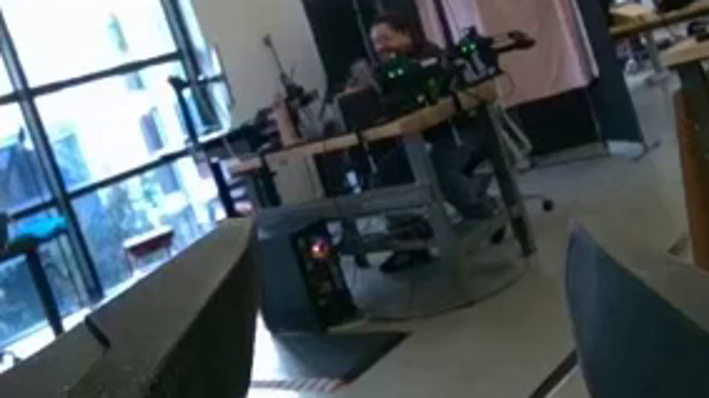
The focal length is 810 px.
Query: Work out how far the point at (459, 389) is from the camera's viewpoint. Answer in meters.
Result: 2.67m
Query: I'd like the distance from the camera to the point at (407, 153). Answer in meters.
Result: 3.63m
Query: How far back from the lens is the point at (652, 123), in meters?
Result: 4.95m
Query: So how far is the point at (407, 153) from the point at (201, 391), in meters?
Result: 3.57m
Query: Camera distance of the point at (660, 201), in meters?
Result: 3.77m
